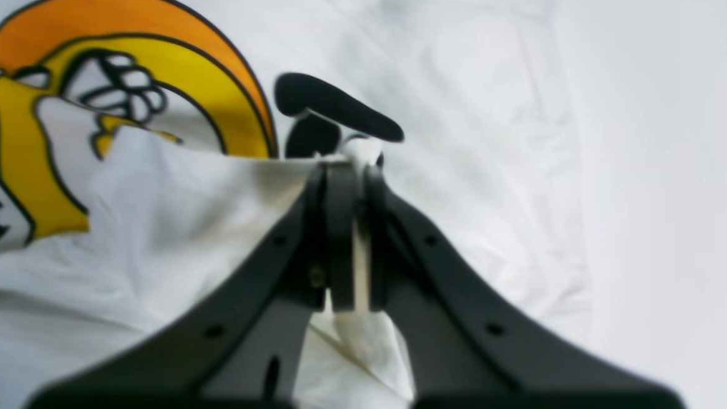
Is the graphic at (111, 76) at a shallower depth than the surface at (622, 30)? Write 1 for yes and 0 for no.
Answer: 1
